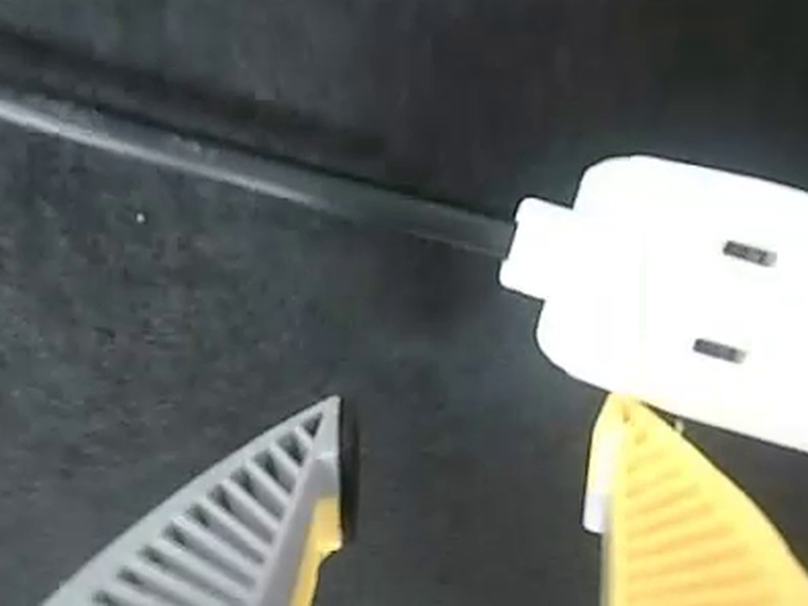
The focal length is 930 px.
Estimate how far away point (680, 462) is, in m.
0.113
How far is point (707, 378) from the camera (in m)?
0.121
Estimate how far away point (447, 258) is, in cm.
13.3
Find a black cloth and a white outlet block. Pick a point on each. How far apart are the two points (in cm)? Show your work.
Black cloth: pixel (21, 331), depth ≈ 14.1 cm
White outlet block: pixel (778, 315), depth ≈ 11.7 cm
Gap in the image plane ≈ 10.5 cm
Depth gap = 14.1 - 11.7 = 2.4 cm
Straight-line distance = sqrt(gap in the image plane^2 + depth gap^2) = sqrt(10.5^2 + 2.4^2) = 10.8 cm
